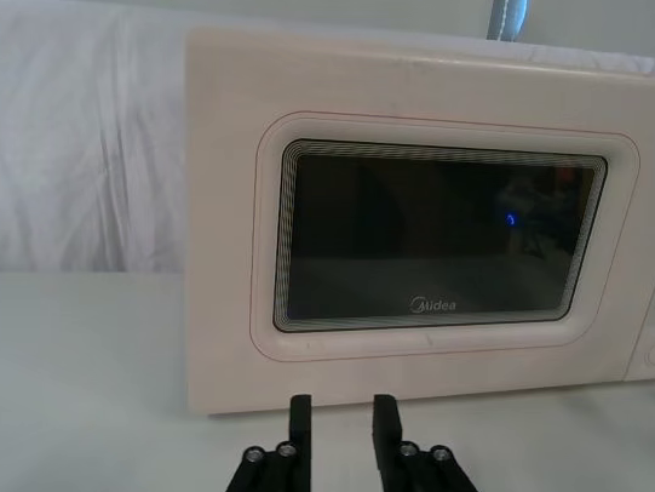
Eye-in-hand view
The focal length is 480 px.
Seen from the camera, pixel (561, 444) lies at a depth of 33.8 centimetres.
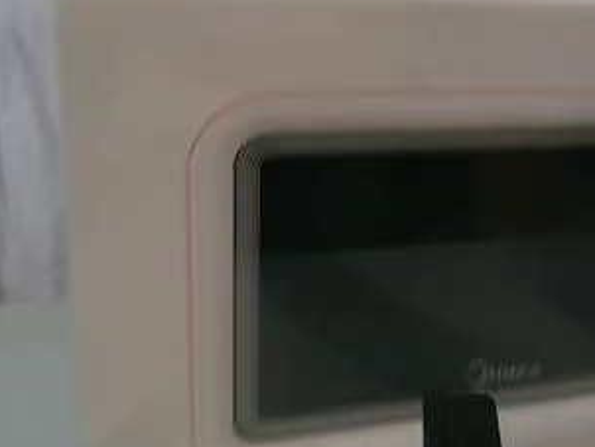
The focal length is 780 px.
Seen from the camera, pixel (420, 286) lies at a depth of 30.9 centimetres.
